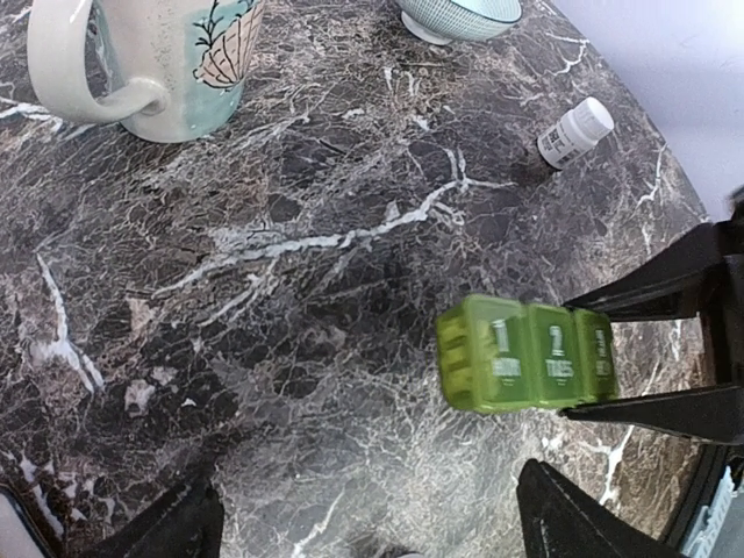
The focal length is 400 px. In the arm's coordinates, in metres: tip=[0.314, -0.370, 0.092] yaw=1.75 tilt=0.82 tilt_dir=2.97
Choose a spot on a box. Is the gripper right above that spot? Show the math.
Box: pixel (523, 355)
Going straight down, the gripper lands at: (308, 460)
Error right in the image ≈ 0.061 m
Error up in the image ≈ 0.039 m
Image right, in the arm's axes = (cos(yaw), sin(yaw)) = (cos(1.75), sin(1.75)) = (-0.178, 0.984)
Image up, in the arm's axes = (-sin(yaw), cos(yaw)) = (-0.984, -0.178)
Move = error right × image right + error up × image up = 0.061 × (-0.178, 0.984) + 0.039 × (-0.984, -0.178) = (-0.049, 0.053) m
Goal = tip + move = (0.314, -0.370) + (-0.049, 0.053) = (0.265, -0.317) m
Distance to move = √((-0.049)² + 0.053²) = 0.072 m
Lined up (within 0.02 m)? 0.072 ≥ 0.02, so no
